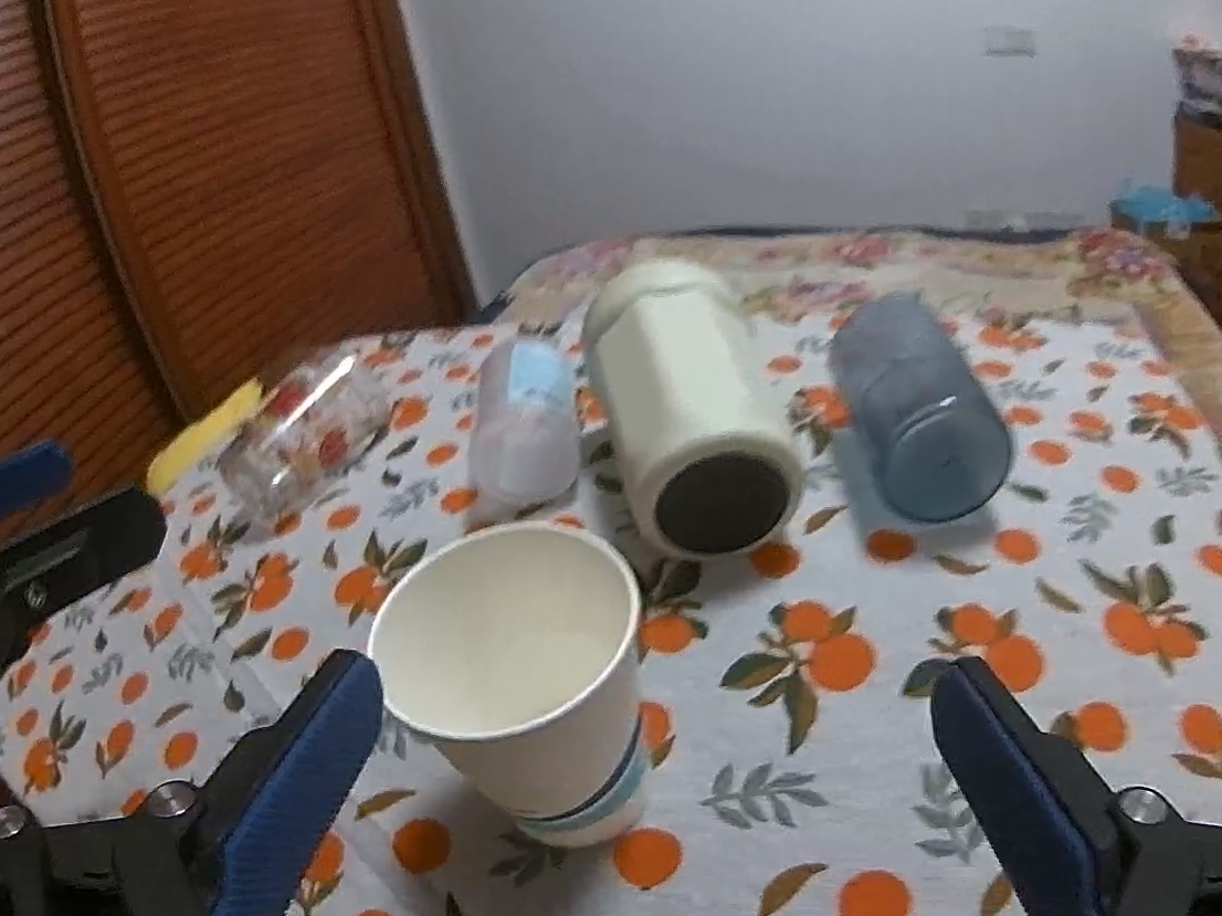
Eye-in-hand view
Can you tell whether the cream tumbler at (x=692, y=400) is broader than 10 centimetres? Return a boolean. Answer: false
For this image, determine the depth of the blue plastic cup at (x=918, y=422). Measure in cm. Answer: 25.4 centimetres
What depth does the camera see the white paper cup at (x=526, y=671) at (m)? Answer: 0.190 metres
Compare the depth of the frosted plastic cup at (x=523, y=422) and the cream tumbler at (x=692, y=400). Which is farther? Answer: the frosted plastic cup
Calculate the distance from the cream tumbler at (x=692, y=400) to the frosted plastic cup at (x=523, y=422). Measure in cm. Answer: 9.4 centimetres
